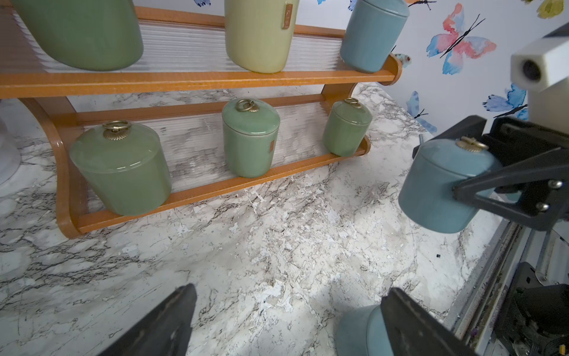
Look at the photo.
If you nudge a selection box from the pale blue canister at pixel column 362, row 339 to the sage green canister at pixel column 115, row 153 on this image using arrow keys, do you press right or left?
Left.
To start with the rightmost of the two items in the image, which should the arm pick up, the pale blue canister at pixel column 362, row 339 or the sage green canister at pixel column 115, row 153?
The pale blue canister.
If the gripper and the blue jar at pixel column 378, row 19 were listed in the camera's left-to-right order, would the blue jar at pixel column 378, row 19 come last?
Yes.
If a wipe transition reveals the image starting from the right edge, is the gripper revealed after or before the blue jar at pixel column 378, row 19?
After.
